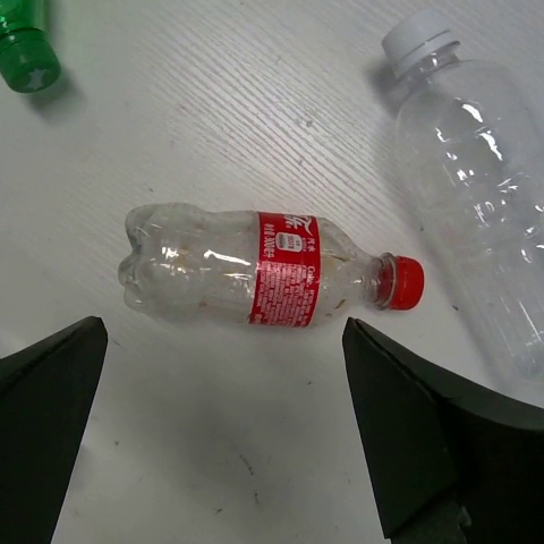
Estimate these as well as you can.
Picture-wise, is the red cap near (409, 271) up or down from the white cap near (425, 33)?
Down.
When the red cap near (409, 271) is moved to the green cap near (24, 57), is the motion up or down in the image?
Up.
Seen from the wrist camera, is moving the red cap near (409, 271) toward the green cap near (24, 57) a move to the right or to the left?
Left.
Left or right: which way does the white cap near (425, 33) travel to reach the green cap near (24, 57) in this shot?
Left.
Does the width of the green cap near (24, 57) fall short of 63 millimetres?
Yes.
